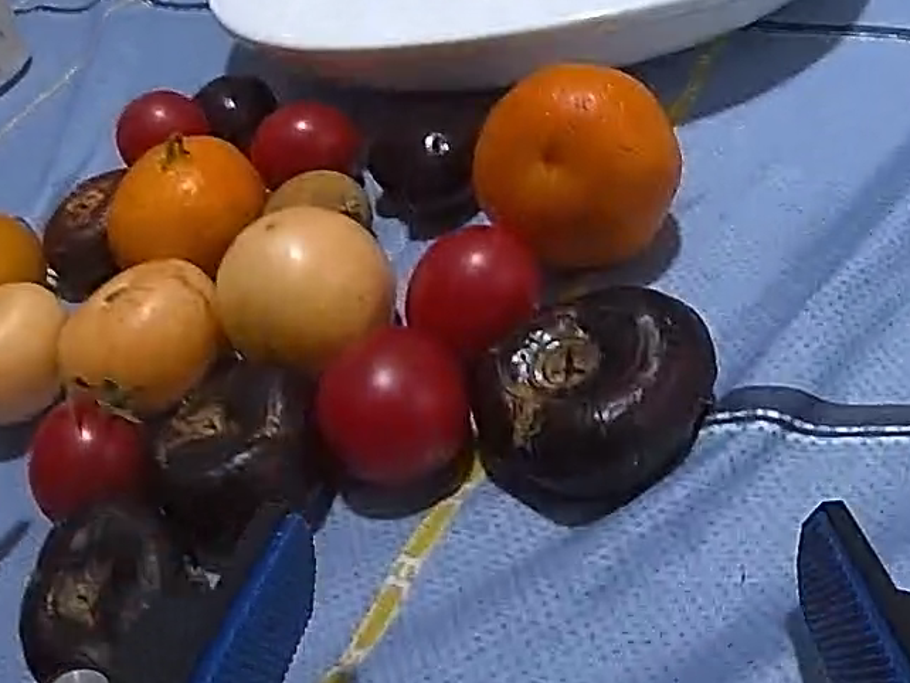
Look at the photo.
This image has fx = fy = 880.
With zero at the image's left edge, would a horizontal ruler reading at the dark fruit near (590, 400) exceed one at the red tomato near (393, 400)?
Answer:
Yes
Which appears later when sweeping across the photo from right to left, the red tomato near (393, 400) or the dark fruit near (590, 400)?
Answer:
The red tomato
